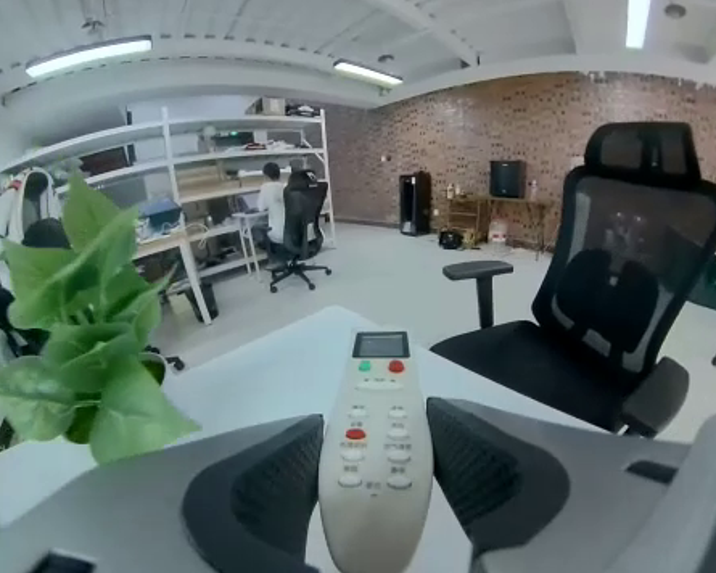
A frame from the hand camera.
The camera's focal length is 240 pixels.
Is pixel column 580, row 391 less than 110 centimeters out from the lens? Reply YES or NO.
YES
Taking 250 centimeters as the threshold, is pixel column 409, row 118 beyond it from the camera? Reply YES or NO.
YES
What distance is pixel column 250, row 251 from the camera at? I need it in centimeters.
278.2 centimeters
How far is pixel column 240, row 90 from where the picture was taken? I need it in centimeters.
268.3 centimeters
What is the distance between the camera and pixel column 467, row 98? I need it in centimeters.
295.2 centimeters
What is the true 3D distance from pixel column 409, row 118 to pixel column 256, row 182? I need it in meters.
2.978 meters
